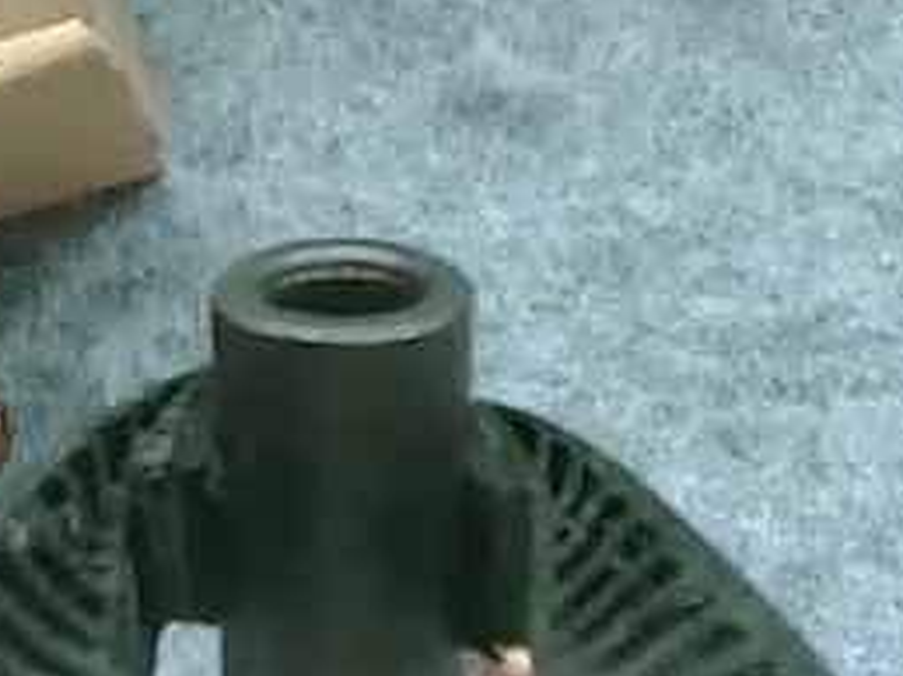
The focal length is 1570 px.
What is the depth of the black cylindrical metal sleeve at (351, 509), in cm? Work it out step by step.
Real span ≈ 1.7 cm
Opposite edges: (225, 509), (456, 509)
Span in pixels = 456 - 225 = 231 px
Distance from the camera = focal length * real span / span in pixels = 1570 * 1.7 / 231 = 11.6 cm
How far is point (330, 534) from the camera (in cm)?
11.2
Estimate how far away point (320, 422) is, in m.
0.110
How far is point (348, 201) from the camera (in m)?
0.221
